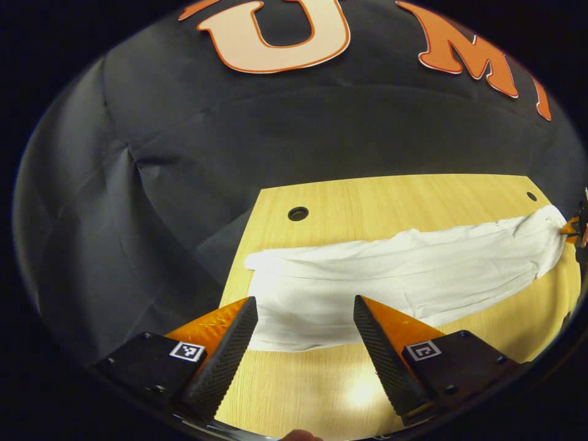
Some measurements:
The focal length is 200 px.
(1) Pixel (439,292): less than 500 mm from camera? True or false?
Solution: true
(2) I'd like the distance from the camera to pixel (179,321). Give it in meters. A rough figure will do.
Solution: Approximately 0.53 m.
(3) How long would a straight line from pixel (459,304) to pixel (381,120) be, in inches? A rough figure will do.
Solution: Around 19 in, point to point.
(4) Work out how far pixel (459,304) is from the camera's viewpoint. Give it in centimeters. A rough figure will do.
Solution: The depth is 21 cm.
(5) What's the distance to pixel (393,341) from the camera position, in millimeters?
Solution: 75 mm.
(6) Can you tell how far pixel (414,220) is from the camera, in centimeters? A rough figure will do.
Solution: It's roughly 40 cm from the lens.
